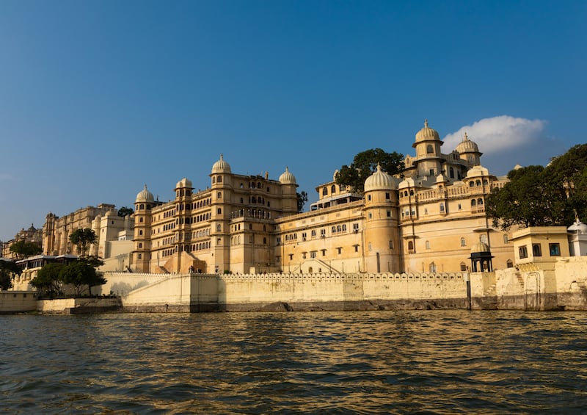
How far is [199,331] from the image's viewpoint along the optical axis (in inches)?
1415

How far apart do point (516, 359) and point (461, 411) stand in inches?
337

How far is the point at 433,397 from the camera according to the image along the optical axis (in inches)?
596

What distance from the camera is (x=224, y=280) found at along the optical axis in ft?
201

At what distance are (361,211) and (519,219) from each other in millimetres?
21172

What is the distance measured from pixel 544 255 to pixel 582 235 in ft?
11.3

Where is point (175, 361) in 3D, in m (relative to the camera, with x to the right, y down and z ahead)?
(-5.15, 6.70, 22.72)

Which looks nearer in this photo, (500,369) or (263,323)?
(500,369)

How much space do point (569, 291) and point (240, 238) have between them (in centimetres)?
4832

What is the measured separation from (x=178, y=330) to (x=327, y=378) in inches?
843

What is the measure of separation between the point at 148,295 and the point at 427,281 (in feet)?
110

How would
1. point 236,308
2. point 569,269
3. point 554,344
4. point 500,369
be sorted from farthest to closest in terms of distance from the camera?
point 236,308 → point 569,269 → point 554,344 → point 500,369

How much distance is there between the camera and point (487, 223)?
58.0m

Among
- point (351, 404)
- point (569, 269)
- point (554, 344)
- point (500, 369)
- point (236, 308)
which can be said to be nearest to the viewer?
point (351, 404)

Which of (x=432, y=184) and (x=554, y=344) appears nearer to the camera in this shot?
(x=554, y=344)

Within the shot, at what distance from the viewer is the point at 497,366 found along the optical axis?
765 inches

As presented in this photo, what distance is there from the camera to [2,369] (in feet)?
71.9

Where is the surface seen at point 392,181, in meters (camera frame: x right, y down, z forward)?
(12.47, -3.22, 65.19)

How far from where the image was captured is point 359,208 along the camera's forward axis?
6819cm

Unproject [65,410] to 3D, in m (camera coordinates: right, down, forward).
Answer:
(-6.41, 5.72, 14.62)

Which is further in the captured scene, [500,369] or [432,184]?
[432,184]

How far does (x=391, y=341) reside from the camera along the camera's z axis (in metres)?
26.8

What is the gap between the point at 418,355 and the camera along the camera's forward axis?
22.4m
